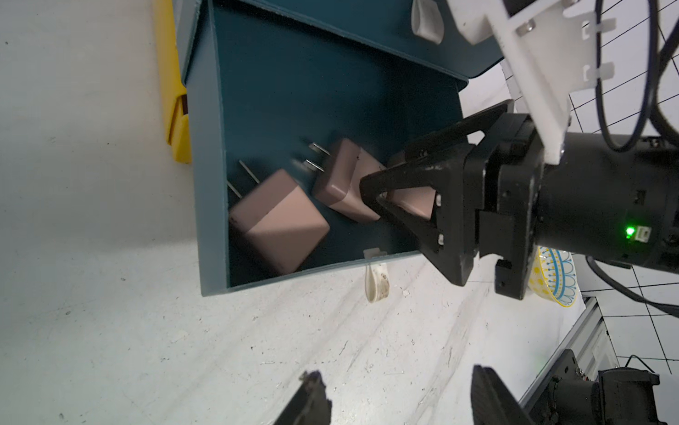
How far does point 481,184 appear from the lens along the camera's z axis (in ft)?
0.451

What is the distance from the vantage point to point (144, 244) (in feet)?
0.759

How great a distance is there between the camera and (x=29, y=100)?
221 millimetres

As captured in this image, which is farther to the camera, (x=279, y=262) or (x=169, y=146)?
(x=169, y=146)

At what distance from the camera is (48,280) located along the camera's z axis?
206 millimetres

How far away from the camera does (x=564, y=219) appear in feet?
0.427

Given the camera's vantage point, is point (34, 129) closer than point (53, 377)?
No

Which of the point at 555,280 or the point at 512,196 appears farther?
the point at 555,280

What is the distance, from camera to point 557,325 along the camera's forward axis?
0.505 m

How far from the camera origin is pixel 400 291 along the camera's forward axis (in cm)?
33.6

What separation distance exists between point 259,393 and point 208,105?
0.195 metres

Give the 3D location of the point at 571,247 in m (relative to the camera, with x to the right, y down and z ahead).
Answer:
(0.114, 0.016, 0.136)

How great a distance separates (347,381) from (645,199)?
0.829ft

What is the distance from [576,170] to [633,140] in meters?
0.025

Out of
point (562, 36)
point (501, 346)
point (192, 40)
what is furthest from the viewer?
point (501, 346)

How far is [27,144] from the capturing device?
21.6 cm

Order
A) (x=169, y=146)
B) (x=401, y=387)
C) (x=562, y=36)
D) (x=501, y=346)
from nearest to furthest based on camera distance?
(x=562, y=36), (x=169, y=146), (x=401, y=387), (x=501, y=346)

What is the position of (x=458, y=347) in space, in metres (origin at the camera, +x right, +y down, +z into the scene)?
(0.147, 0.154, 0.363)

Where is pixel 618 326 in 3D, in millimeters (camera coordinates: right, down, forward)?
(584, 225, 562)

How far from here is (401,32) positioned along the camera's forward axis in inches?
6.13

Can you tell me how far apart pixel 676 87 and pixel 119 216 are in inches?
30.59

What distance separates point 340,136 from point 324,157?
0.072 ft

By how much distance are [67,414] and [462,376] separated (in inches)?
13.45
